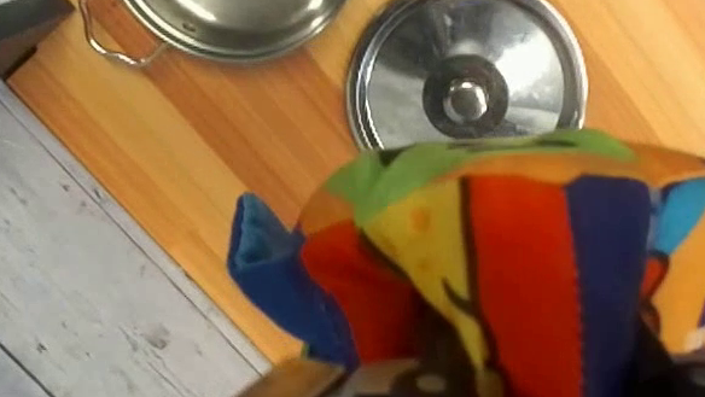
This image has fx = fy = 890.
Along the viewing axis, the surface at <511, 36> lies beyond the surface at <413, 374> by two hundred fifty-three millimetres.
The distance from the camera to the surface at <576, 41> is three hundred eighty-eight millimetres.
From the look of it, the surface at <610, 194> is one hundred thirty-six millimetres from the camera.
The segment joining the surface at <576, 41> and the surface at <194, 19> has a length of one hundred sixty-six millimetres.
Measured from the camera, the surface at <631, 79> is three hundred eighty-eight millimetres away.
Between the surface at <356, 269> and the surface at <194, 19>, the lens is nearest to the surface at <356, 269>.
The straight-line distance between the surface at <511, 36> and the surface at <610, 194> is two hundred fifty-nine millimetres.
